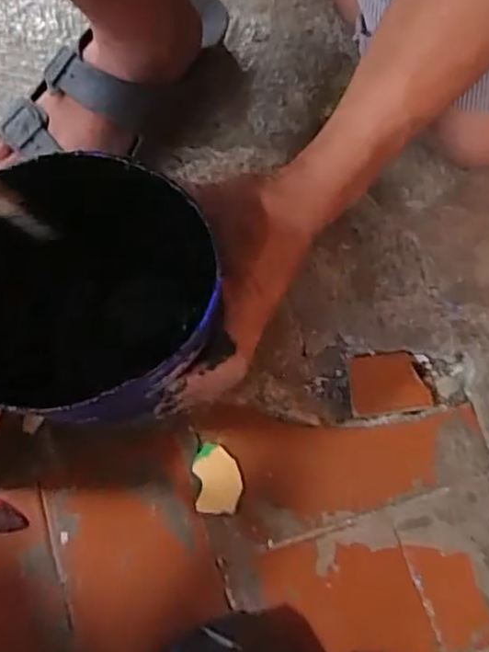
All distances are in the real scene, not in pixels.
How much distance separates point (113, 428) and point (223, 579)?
0.426 feet

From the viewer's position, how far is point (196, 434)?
480mm

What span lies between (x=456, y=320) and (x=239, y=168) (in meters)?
0.215

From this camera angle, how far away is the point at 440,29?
0.323m

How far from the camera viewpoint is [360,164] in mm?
371

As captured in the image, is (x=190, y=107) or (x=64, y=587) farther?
(x=190, y=107)

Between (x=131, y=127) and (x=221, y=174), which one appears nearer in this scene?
(x=131, y=127)

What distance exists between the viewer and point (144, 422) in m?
0.482

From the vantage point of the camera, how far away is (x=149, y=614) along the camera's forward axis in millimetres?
457

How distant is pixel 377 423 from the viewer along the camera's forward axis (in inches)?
19.17

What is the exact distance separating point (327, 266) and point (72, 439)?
0.234 meters

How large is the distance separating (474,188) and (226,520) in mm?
330

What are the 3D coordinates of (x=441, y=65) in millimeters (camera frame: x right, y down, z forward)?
(111, -146, 335)

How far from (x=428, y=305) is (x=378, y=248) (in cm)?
6.0

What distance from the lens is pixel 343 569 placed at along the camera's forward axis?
1.527 feet

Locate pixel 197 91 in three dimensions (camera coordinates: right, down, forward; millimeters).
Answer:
(-41, -208, 536)

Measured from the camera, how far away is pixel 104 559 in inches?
18.16

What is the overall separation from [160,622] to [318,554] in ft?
0.380

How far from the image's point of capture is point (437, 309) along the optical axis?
1.626 feet

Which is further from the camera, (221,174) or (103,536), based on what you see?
(221,174)

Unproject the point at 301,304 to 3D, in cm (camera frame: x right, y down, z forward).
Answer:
(4.6, -1.9, 50.5)
